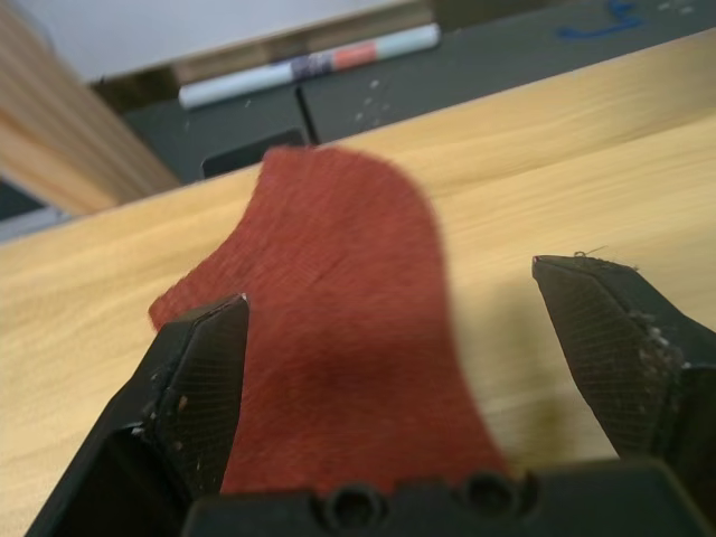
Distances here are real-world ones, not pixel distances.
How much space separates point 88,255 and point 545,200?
0.191 meters

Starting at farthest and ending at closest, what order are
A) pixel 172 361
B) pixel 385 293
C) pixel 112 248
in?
1. pixel 112 248
2. pixel 385 293
3. pixel 172 361

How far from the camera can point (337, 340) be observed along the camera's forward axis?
131 millimetres

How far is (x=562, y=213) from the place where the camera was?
15.4cm

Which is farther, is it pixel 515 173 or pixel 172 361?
pixel 515 173

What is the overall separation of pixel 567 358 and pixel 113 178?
19.1 cm

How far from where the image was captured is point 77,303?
7.26 inches

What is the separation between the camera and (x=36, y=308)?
18.6 centimetres

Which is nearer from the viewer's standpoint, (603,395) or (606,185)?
(603,395)

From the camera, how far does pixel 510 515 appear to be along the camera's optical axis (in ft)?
0.170

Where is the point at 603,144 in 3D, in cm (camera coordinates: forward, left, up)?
(16.3, -9.0, 4.4)

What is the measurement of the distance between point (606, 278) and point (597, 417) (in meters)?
0.027

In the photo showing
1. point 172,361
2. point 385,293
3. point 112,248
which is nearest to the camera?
point 172,361

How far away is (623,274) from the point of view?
0.269 ft

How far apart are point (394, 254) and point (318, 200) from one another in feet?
0.113

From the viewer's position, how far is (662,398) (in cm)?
6.5

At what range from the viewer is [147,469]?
6.4cm

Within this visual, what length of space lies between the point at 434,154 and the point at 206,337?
119mm

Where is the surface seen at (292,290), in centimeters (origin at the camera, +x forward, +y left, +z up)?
(14.1, 2.1, -0.8)

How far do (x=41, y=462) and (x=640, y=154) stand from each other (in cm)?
23.9

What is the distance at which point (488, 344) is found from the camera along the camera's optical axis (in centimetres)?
13.2

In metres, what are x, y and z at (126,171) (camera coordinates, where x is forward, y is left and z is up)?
(0.199, 0.105, 0.041)

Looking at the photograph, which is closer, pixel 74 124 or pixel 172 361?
pixel 172 361
